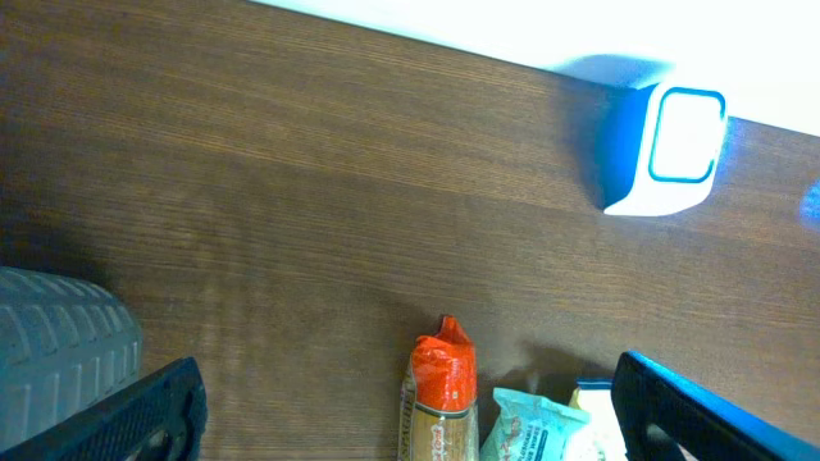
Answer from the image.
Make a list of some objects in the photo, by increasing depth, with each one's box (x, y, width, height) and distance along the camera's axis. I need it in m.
- gray plastic basket: [0, 268, 142, 184], 0.224 m
- teal plastic packet: [480, 388, 109, 73], 0.366 m

